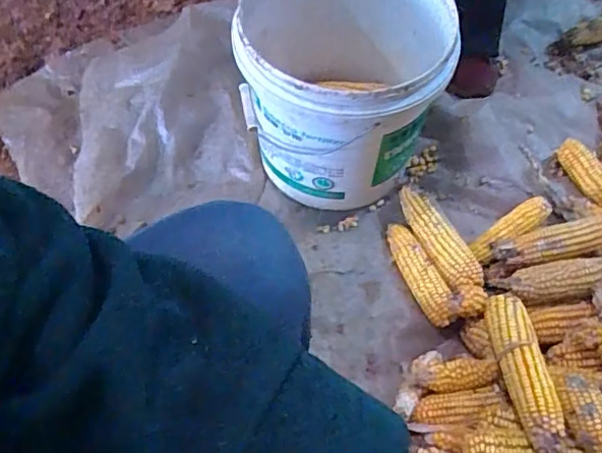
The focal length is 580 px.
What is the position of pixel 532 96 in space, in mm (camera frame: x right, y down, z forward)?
(356, -200, 880)

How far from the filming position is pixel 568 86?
905 mm

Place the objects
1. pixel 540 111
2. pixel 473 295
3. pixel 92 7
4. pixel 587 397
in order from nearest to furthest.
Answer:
pixel 587 397 < pixel 473 295 < pixel 540 111 < pixel 92 7

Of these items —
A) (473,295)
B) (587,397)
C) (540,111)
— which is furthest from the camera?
(540,111)

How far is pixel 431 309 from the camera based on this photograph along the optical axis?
0.730m

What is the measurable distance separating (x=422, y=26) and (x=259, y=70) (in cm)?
24.5

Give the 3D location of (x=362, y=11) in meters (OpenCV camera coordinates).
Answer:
(0.081, -0.280, 0.752)

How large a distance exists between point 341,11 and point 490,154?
29.9 cm

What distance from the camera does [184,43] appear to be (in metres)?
0.903

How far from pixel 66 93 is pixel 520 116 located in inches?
28.42

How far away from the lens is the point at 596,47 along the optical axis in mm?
929

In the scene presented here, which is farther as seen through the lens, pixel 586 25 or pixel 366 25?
pixel 586 25

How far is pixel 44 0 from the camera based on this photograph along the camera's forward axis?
3.482 ft

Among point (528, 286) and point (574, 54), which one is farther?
point (574, 54)

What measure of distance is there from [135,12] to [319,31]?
0.434 m

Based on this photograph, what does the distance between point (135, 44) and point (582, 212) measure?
73.5 cm

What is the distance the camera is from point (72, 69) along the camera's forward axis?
0.968 metres

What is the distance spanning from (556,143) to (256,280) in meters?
0.679

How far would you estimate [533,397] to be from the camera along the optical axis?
1.922ft

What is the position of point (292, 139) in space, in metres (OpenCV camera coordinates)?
(-0.010, -0.106, 0.710)

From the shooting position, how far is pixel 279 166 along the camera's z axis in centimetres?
78.7

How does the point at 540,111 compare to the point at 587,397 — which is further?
the point at 540,111

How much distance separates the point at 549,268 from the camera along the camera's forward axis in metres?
0.701
